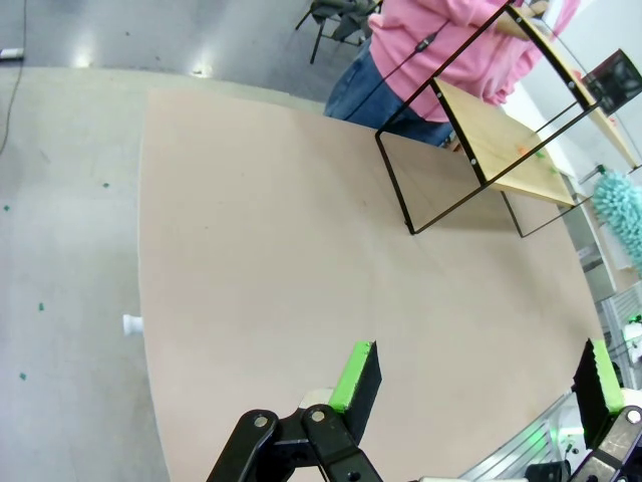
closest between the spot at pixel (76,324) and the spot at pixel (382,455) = spot at pixel (382,455)
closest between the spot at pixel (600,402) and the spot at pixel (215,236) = spot at pixel (600,402)
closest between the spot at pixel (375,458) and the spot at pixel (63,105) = spot at pixel (375,458)
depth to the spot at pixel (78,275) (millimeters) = 1027
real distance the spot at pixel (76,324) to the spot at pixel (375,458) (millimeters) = 1024
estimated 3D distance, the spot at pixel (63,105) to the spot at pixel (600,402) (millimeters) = 1832
